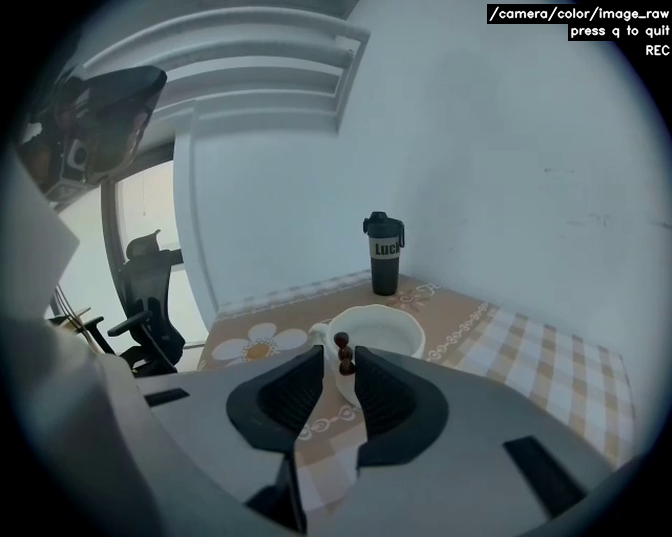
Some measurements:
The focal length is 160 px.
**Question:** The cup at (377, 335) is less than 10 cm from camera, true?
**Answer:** No.

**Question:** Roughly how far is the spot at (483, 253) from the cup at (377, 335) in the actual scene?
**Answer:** I'd say 36.9 cm.

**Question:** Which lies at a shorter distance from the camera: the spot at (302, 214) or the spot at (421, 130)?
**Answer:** The spot at (421, 130) is nearer the lens.

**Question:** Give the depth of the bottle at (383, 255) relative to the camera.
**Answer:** Its depth is about 36.3 cm.

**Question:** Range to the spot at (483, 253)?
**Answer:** 31.4 cm from the camera.

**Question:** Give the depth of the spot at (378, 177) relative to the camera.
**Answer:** Approximately 64.1 cm.

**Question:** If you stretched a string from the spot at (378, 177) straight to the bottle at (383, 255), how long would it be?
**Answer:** Looks like 47.1 cm.

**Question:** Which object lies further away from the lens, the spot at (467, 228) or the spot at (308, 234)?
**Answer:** the spot at (308, 234)

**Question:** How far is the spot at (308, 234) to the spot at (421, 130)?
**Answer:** Best guess: 80.9 cm.

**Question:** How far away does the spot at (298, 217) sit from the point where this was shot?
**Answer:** I'd estimate 96.2 cm.

